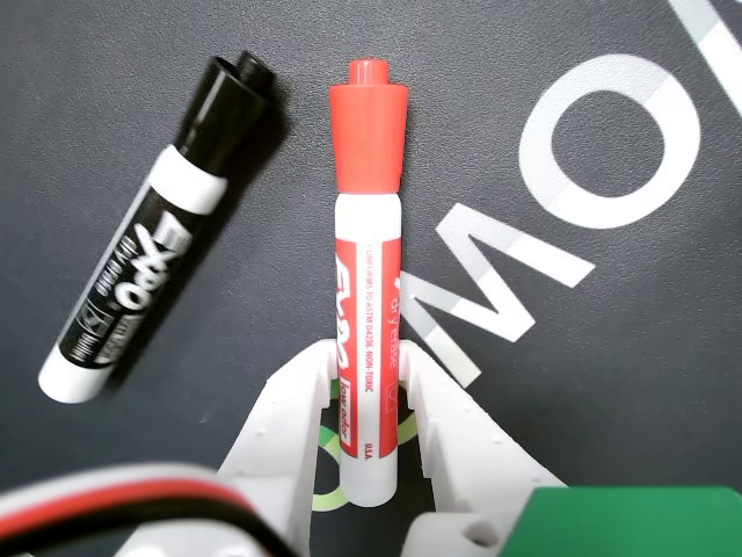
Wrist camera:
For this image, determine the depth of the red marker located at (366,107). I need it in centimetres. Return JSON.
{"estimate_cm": 7.2}

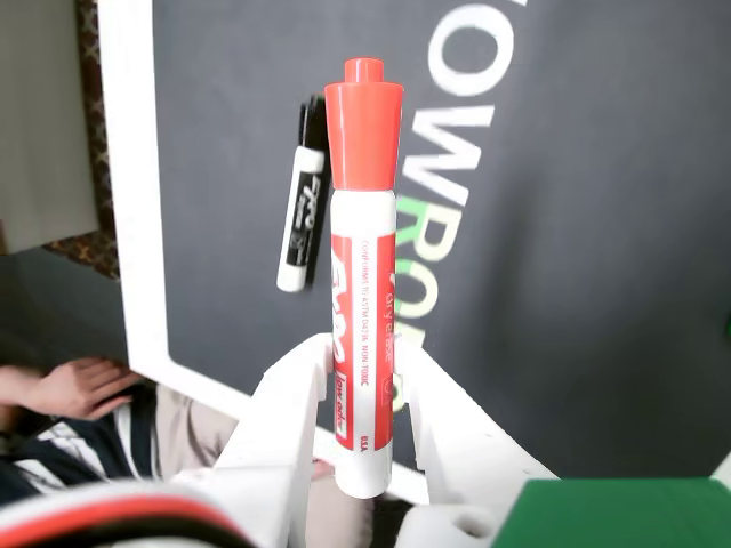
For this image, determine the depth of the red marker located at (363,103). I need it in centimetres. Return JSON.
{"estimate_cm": 8.3}

